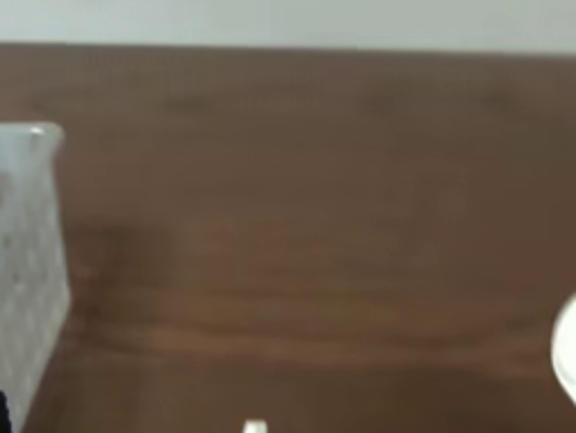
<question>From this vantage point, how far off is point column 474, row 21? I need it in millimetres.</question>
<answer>Its depth is about 577 millimetres.</answer>
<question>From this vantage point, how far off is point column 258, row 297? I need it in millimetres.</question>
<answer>Its depth is about 368 millimetres.</answer>
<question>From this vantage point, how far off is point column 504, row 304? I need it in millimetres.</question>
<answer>Its depth is about 353 millimetres.</answer>
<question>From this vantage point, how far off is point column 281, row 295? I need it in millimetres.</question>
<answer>Its depth is about 368 millimetres.</answer>
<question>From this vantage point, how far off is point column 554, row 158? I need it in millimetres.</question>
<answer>Its depth is about 456 millimetres.</answer>
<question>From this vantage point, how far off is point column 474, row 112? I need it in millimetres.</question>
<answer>Its depth is about 509 millimetres.</answer>
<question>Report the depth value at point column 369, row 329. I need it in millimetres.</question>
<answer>Point column 369, row 329 sits about 345 millimetres away.</answer>
